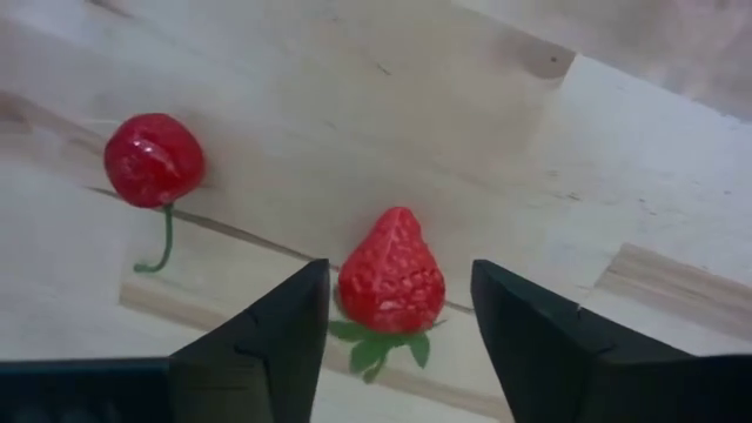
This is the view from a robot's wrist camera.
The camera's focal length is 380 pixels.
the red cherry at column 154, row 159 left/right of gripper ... Left.
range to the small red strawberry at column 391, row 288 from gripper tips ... 0.9 centimeters.
